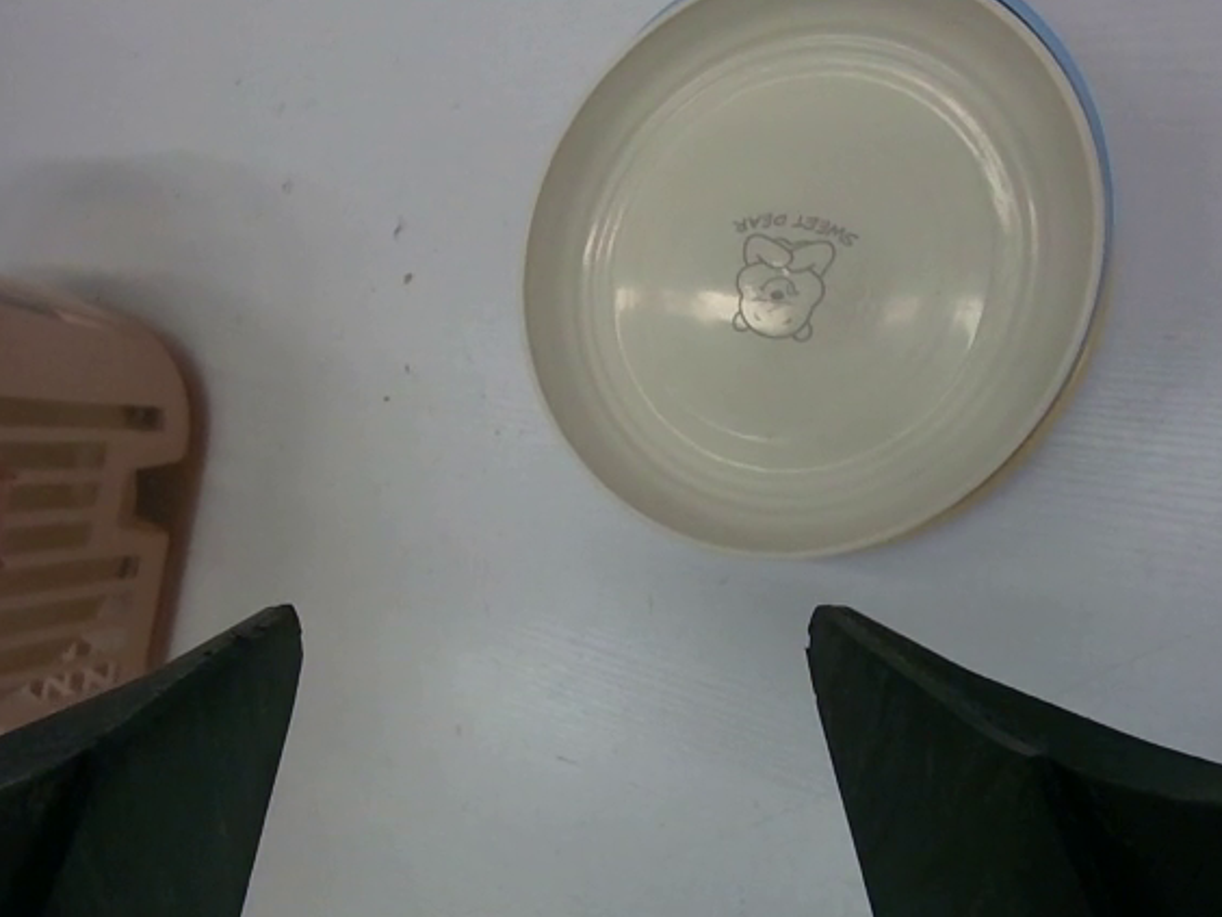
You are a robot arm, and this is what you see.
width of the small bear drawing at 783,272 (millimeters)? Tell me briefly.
The small bear drawing at 783,272 is roughly 30 millimeters across.
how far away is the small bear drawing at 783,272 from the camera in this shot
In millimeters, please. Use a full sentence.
The photo places the small bear drawing at 783,272 at a depth of 294 millimeters.
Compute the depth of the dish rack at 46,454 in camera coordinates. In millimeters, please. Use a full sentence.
The distance from the camera to the dish rack at 46,454 is 413 millimeters.
